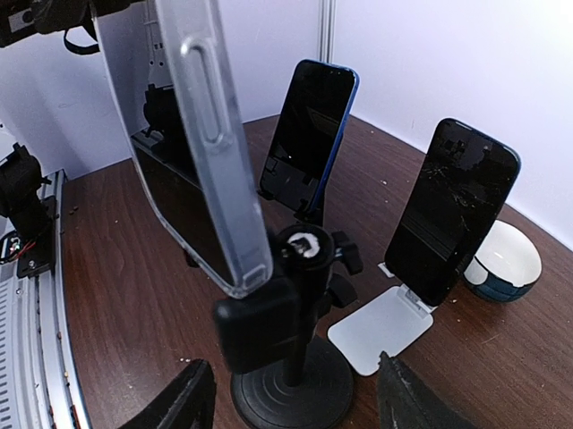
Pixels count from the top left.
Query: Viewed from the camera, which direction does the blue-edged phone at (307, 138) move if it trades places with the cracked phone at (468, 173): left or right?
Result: Right.
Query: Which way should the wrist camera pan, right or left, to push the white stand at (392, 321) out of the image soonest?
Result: Left.
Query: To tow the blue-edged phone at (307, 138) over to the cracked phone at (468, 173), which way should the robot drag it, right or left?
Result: Right.
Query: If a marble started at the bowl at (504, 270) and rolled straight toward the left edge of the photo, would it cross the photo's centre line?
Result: Yes.
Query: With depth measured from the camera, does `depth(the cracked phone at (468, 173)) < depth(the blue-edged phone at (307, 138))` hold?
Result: Yes.
